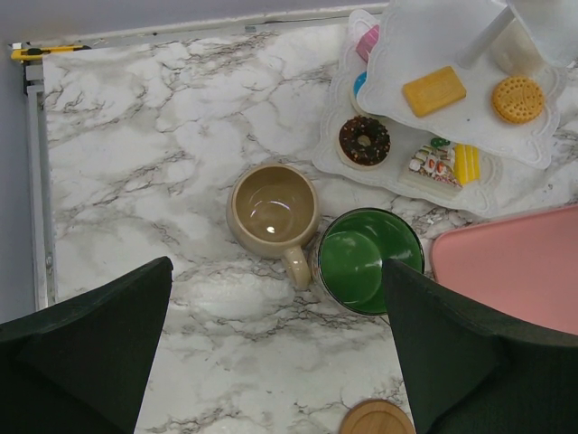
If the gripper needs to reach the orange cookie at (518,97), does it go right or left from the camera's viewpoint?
right
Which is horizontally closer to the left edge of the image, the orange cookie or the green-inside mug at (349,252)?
the green-inside mug
